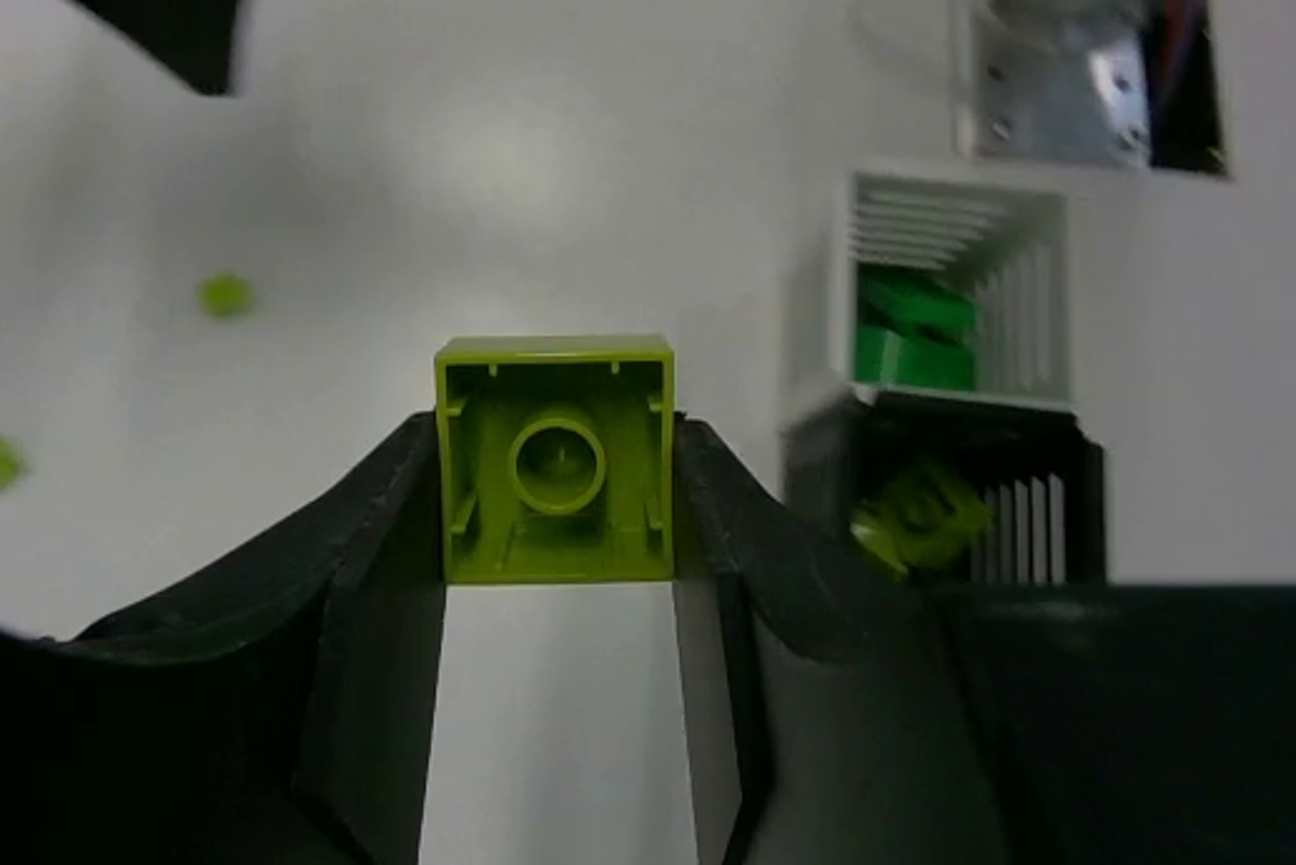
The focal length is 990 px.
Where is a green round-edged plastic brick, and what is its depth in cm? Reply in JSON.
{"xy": [226, 297], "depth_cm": 40.8}
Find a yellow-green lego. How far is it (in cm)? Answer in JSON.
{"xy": [555, 427], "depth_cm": 14.3}
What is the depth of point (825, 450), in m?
0.330
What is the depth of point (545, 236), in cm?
42.5
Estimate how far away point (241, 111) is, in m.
0.432
